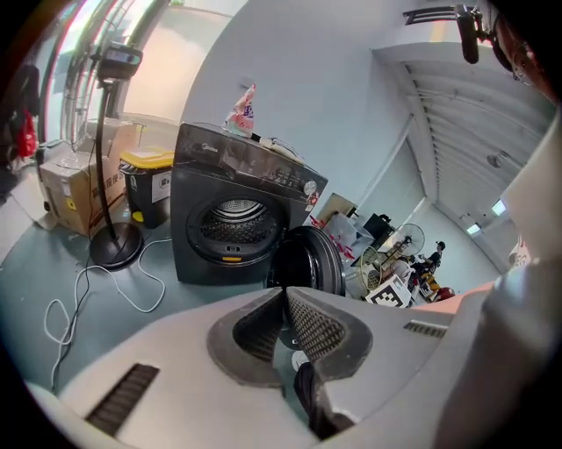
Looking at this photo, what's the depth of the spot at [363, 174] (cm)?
157.7 cm.
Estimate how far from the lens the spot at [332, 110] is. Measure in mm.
It's roughly 971 mm from the lens.
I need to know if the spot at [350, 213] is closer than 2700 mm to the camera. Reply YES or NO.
YES
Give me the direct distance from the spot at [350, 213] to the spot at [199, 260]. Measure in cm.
Around 193.2 cm.
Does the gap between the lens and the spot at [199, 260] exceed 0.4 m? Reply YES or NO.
YES
